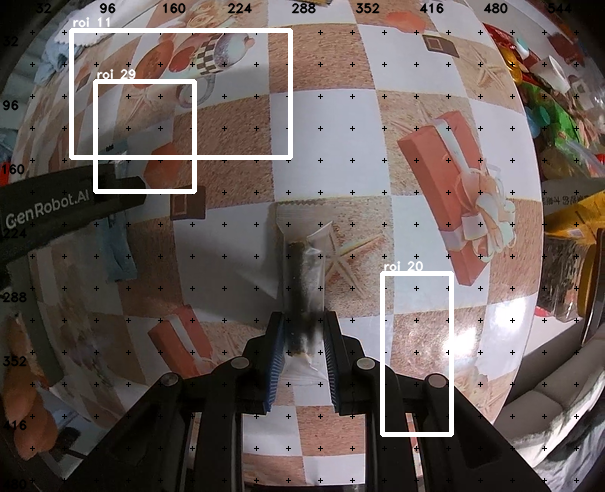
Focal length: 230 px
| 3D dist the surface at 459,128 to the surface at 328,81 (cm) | 8.5 |
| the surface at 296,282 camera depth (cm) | 11.2 |
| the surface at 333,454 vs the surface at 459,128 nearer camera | surface at 459,128 |
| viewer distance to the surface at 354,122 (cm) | 11.0 |
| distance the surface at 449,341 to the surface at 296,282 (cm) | 10.6 |
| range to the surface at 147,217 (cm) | 12.5 |
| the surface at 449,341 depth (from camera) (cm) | 12.2 |
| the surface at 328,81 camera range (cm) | 10.7 |
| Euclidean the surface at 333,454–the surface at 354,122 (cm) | 23.5 |
